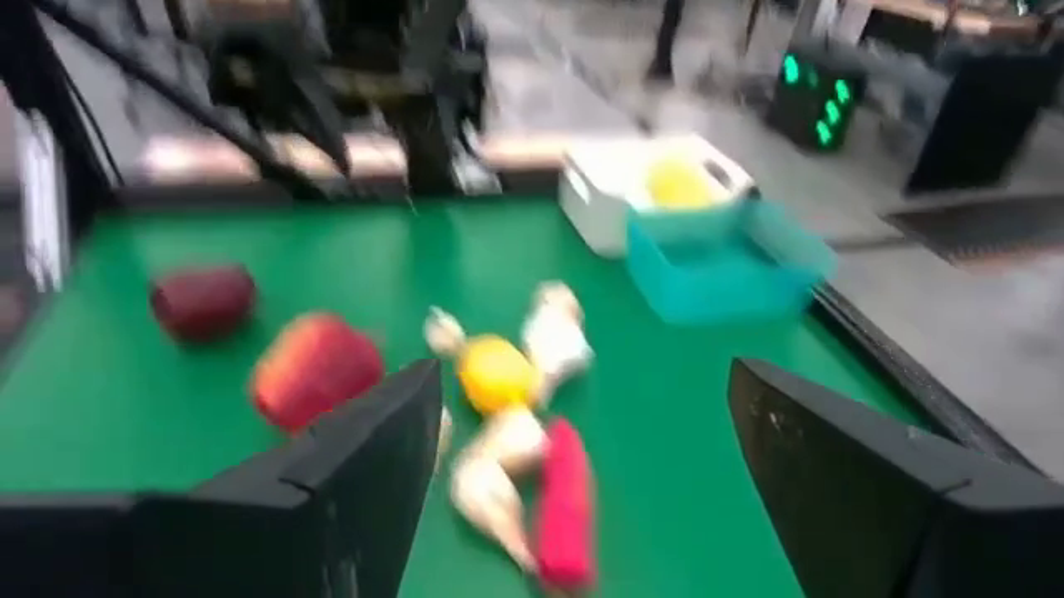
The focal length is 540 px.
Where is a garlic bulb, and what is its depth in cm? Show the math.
Position in the image: (486, 497)
Opposite edges: (481, 529), (516, 494)
Size in the image = √((516 − 481)² + (529 − 494)²) = 49 px
True size ≈ 3.0 cm
Depth = focal length × true size ÷ size in the image = 540 × 3.0 ÷ 49 = 33.1 cm
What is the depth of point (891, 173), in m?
3.104
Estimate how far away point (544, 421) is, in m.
0.431
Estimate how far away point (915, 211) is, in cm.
272.7
